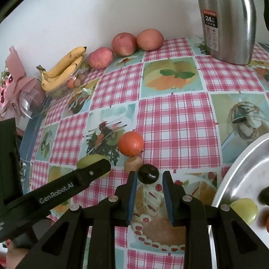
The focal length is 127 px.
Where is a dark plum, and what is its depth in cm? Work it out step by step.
Pixel: (148, 173)
Opposite edges: (140, 168), (157, 180)
Span in the image = √((157 - 140)² + (180 - 168)²) = 21 px
True span ≈ 2.6 cm
Distance = focal length · true span / span in the image = 127 · 2.6 / 21 = 15.7 cm
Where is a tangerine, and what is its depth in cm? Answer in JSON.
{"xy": [130, 143], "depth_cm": 16.3}
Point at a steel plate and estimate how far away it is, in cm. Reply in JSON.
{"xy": [252, 157], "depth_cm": 11.2}
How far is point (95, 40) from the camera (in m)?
0.29
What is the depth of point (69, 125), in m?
0.27
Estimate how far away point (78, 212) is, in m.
0.06
